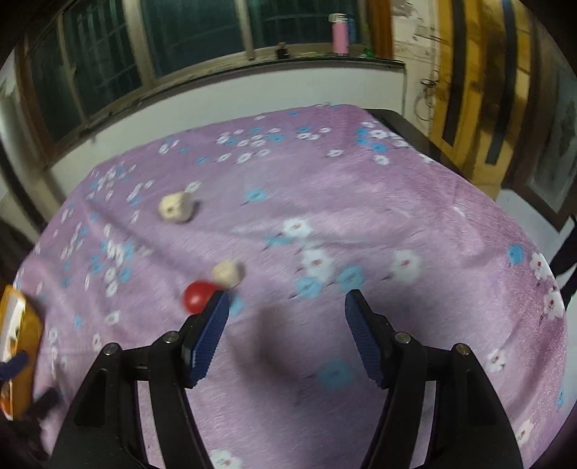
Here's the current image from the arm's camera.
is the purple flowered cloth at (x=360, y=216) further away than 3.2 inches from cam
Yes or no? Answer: Yes
